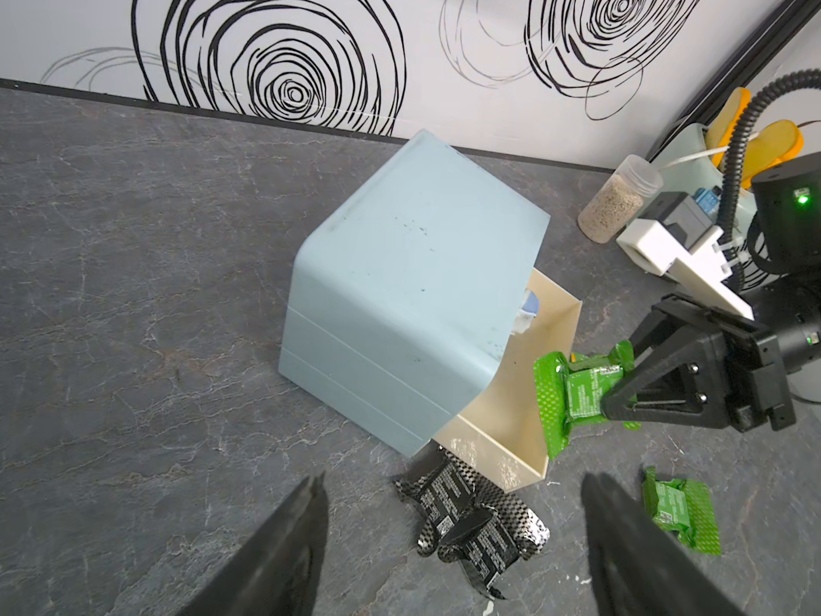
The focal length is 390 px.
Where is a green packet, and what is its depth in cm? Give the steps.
Pixel: (678, 500)
Opposite edges: (676, 531), (693, 480)
Apparent span = √((693 − 676)² + (531 − 480)²) = 54 px
Physical span ≈ 5.7 cm
Depth = focal length × physical span ÷ apparent span = 390 × 5.7 ÷ 54 = 41.2 cm
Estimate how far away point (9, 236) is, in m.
0.313
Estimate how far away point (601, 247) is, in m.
0.644
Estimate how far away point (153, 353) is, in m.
0.308
